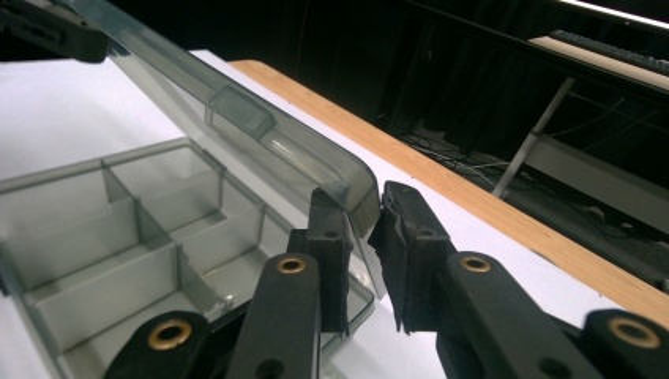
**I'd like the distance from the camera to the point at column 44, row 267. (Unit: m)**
0.191 m

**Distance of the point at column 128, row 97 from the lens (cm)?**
38.5 cm

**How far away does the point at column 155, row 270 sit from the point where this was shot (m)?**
0.187 m

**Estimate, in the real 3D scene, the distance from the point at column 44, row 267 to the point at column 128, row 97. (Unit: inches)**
10.0 in

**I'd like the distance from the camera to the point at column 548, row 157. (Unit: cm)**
147.0 cm

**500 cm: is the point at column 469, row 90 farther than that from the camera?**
no

